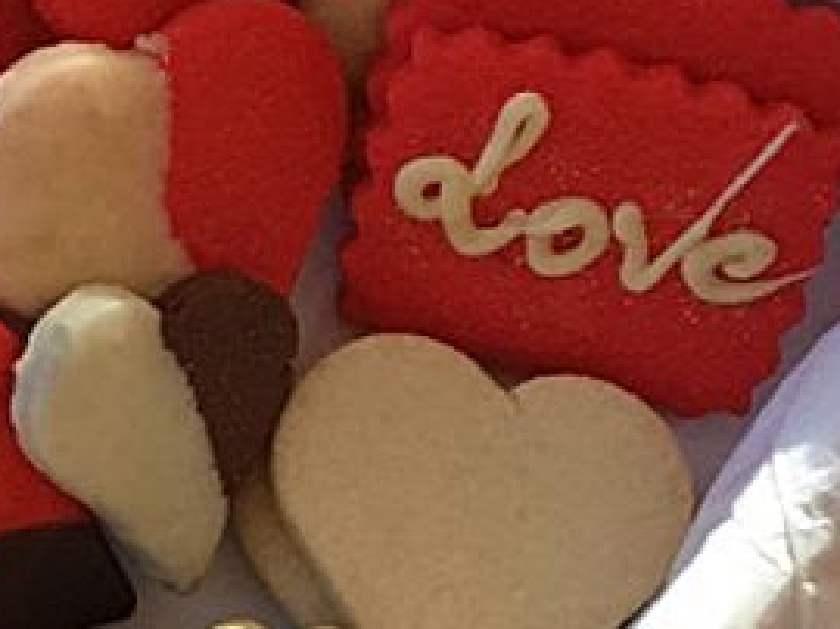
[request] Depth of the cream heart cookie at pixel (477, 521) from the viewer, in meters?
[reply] By my estimate, the cream heart cookie at pixel (477, 521) is 0.534 metres from the camera.
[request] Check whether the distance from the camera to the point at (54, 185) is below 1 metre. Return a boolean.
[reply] True
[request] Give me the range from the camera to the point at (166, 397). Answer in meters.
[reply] The point at (166, 397) is at a depth of 0.530 metres.
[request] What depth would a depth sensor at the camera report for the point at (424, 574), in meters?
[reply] The distance from the camera to the point at (424, 574) is 0.534 metres.
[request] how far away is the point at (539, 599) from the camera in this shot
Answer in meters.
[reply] The z-distance from the camera to the point at (539, 599) is 0.532 metres.
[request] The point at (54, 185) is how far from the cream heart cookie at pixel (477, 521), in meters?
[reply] A straight line from the cream heart cookie at pixel (477, 521) to the point at (54, 185) would be 0.059 metres long.
